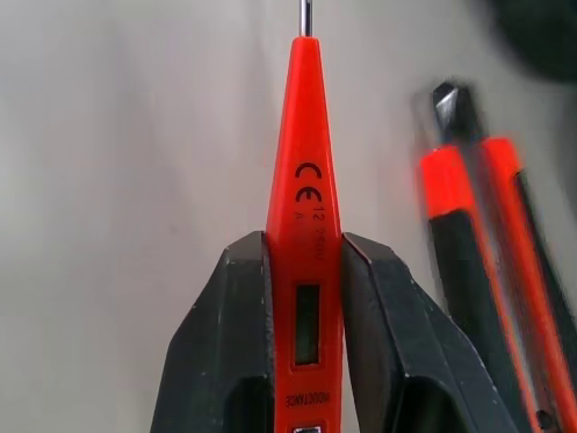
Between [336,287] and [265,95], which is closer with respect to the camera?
[336,287]

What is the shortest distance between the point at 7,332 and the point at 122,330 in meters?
0.026

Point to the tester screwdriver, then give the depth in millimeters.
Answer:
(303, 246), 91 millimeters

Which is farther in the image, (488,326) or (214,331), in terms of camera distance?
(488,326)

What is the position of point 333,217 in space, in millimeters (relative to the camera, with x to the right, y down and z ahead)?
(9, 0, 92)

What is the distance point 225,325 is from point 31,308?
66 millimetres

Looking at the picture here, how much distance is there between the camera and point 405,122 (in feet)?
0.461

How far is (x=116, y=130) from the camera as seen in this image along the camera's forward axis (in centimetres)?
11.7

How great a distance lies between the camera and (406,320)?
0.068 meters

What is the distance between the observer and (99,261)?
0.111 meters

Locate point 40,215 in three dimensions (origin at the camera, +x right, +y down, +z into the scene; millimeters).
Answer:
(-61, 0, 109)

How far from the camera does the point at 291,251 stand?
0.090 metres

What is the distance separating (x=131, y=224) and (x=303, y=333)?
0.175 feet

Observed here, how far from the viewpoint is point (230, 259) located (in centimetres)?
8.2

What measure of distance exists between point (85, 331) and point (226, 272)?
53mm

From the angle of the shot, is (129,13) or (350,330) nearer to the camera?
(350,330)

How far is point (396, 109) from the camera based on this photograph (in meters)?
0.140

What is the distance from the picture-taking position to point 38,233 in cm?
10.9
